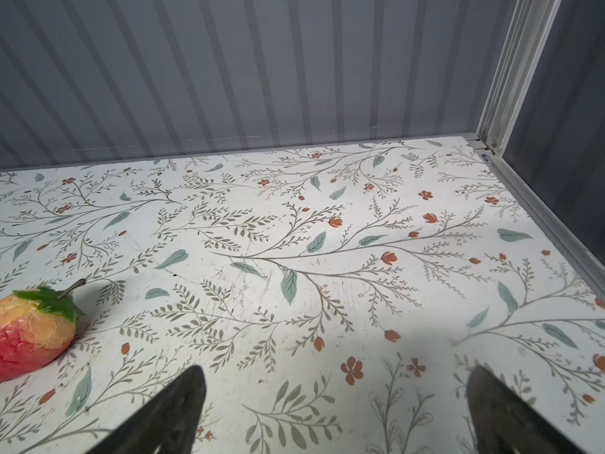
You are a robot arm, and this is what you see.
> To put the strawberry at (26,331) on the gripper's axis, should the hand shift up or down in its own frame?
down
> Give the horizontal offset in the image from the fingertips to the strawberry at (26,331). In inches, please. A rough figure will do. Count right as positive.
-8
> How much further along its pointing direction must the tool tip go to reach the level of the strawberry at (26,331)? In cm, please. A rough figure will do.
8
